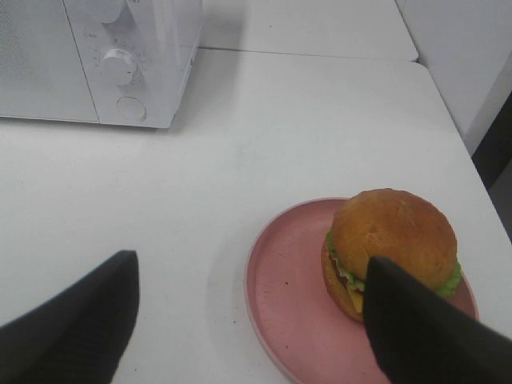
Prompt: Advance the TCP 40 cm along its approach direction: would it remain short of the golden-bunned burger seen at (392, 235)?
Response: nope

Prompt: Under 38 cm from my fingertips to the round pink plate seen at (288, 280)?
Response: yep

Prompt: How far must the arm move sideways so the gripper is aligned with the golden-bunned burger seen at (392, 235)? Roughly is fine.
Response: right by 10 cm

